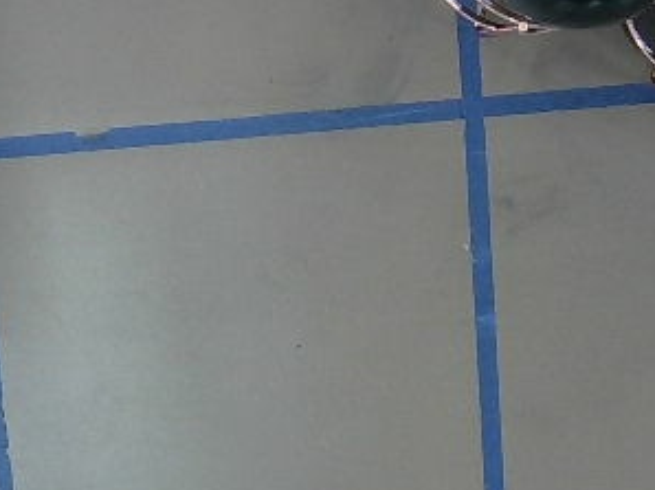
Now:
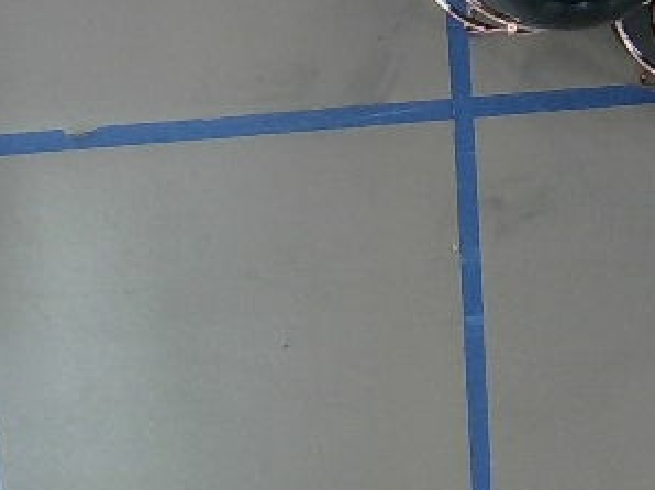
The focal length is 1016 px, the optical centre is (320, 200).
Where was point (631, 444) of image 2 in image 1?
[644, 444]
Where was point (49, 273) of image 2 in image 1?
[61, 275]
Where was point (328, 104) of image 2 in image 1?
[339, 104]
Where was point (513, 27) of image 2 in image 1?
[524, 26]
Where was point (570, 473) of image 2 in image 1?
[583, 473]
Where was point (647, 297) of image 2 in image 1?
out of view
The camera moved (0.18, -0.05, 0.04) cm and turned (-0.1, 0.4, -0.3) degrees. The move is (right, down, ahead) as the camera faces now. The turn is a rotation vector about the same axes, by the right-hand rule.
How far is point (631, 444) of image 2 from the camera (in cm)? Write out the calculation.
Match in image 1: (644, 444)
Lens distortion: small
Without the rotation = (644, 444) rotated by (0.1, -0.4, 0.3) degrees = (635, 443)
Shift in x = 635 - 631 = 4 px, too small to triangulate
Depth ≈ 50.6 cm
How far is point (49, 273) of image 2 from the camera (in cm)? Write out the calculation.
Match in image 1: (61, 275)
Lens distortion: small
Without the rotation = (61, 275) rotated by (0.1, -0.4, 0.3) degrees = (53, 272)
Shift in x = 53 - 49 = 4 px, too small to triangulate
Depth ≈ 49.2 cm
